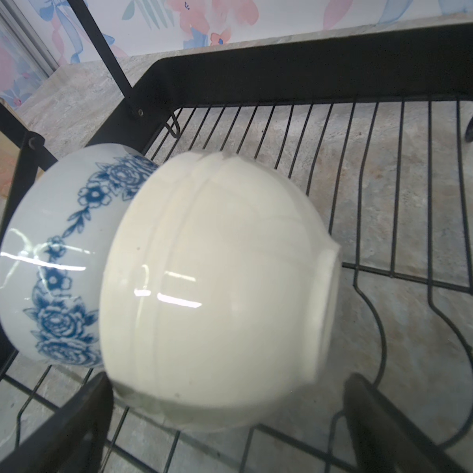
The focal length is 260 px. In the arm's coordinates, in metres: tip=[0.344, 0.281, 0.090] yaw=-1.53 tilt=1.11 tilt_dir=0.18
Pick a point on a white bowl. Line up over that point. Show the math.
White bowl: at (218, 286)
Where the gripper would land: (260, 407)
Offset right in the image ~ 0.009 m, ignoring height (the point only appears left of the landing spot because of the viewpoint)
Offset up in the image ~ 0.019 m
Image right, in the arm's axes = (cos(yaw), sin(yaw)) = (cos(-1.53), sin(-1.53)) = (0.041, -0.999)
Image up, in the arm's axes = (-sin(yaw), cos(yaw)) = (0.999, 0.041)
Move = offset right * image right + offset up * image up = 0.009 * (0.041, -0.999) + 0.019 * (0.999, 0.041) = (0.019, -0.008) m
Target = tip + move = (0.344, 0.281) + (0.019, -0.008) = (0.363, 0.273) m
Length of the move = sqrt(0.019**2 + (-0.008)**2) = 0.021 m
Lined up before moving (within 0.02 m)? 0.021 >= 0.02, so no
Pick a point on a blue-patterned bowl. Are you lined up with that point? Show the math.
Blue-patterned bowl: at (50, 263)
Where the gripper would land: (260, 407)
Offset right in the image ~ -0.057 m
Offset up in the image ~ 0.036 m
Image right, in the arm's axes = (cos(yaw), sin(yaw)) = (cos(-1.53), sin(-1.53)) = (0.041, -0.999)
Image up, in the arm's axes = (-sin(yaw), cos(yaw)) = (0.999, 0.041)
Move = offset right * image right + offset up * image up = -0.057 * (0.041, -0.999) + 0.036 * (0.999, 0.041) = (0.034, 0.058) m
Target = tip + move = (0.344, 0.281) + (0.034, 0.058) = (0.378, 0.339) m
Length of the move = sqrt(0.034**2 + 0.058**2) = 0.067 m
Lined up (within 0.02 m)? 0.067 >= 0.02, so no
